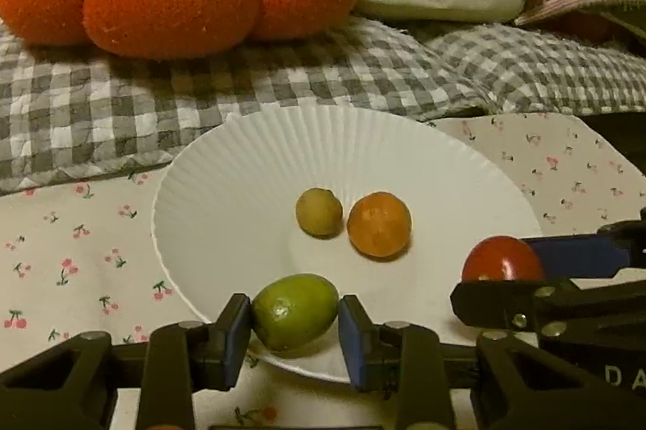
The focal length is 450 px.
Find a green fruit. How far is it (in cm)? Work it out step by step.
Pixel: (296, 311)
Edge pixels: (255, 331), (337, 291)
Size in the image = sqrt((337 - 255)^2 + (331 - 291)^2) = 91 px
Real size: about 3.2 cm
Depth = focal length * real size / size in the image = 450 * 3.2 / 91 = 15.8 cm
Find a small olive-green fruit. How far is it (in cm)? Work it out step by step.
Pixel: (318, 212)
Edge pixels: (319, 187), (319, 239)
Size in the image = 239 - 187 = 52 px
Real size: about 3.0 cm
Depth = focal length * real size / size in the image = 450 * 3.0 / 52 = 26.0 cm
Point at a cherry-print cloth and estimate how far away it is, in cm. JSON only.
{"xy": [2, 277], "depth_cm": 22.1}
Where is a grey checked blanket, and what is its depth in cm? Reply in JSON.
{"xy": [2, 103], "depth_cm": 27.5}
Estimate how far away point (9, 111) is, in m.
0.274
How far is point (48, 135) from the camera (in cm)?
27.9
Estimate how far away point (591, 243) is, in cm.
15.3
